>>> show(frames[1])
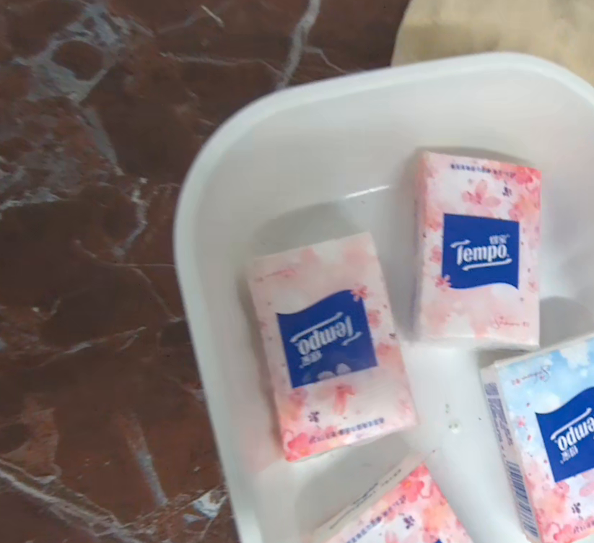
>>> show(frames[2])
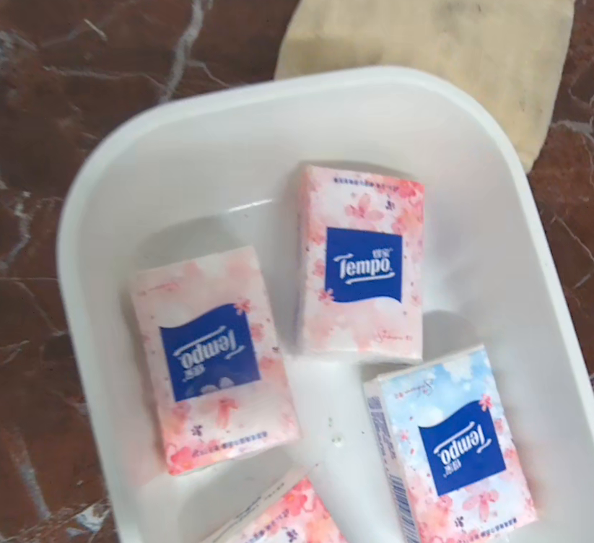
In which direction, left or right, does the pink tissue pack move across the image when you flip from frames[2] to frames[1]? right
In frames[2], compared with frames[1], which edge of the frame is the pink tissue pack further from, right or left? right
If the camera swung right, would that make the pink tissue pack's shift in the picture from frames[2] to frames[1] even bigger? no
